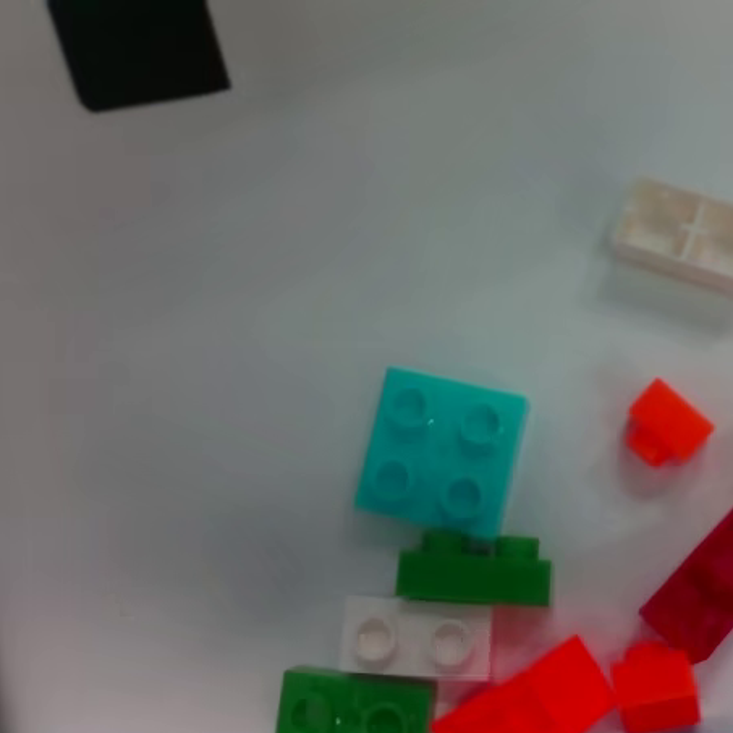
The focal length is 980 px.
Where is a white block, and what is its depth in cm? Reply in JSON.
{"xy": [400, 638], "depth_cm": 19.9}
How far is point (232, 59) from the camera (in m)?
0.23
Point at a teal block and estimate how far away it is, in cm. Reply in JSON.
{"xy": [445, 436], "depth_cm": 20.4}
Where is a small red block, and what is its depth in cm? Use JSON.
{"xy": [654, 686], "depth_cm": 19.0}
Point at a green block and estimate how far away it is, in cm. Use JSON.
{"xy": [335, 712], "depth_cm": 19.8}
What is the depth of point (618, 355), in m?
0.21
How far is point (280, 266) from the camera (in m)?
0.22
